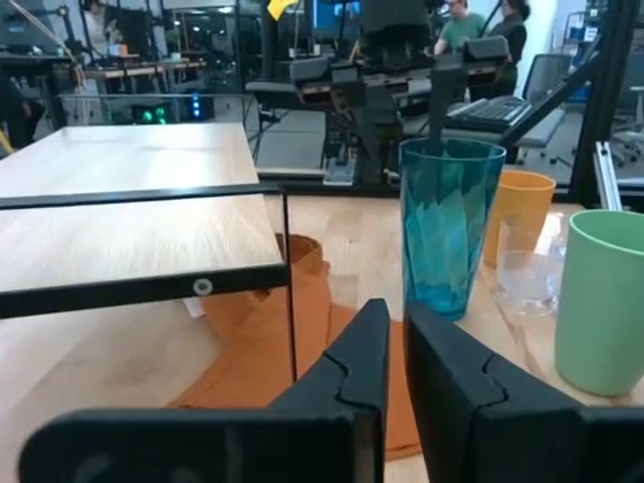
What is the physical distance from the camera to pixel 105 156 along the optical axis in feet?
1.252

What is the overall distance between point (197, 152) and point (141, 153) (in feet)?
0.160

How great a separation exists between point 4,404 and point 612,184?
0.785 metres

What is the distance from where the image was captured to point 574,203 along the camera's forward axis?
0.728 meters

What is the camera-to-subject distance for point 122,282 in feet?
0.583

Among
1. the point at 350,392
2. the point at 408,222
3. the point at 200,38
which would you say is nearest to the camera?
the point at 350,392

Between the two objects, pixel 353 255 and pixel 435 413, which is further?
pixel 353 255

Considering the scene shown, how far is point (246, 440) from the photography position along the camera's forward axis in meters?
0.036

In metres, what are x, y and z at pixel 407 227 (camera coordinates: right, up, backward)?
(0.074, 0.012, -0.370)

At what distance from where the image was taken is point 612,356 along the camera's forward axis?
11.30 inches

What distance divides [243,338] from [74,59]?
3.830 m

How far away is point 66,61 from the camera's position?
3.370 meters

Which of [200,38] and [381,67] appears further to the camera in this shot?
[200,38]

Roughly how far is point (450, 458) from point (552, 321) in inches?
15.27

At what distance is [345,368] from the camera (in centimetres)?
6.9

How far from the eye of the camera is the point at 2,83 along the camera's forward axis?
10.434 feet

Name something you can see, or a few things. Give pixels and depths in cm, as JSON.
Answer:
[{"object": "tall teal ribbed tumbler", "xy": [446, 222], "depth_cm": 34.4}, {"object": "light plywood shelf", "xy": [91, 238], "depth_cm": 22.3}]

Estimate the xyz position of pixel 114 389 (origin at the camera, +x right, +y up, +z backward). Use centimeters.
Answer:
(-15.4, -11.1, -33.4)
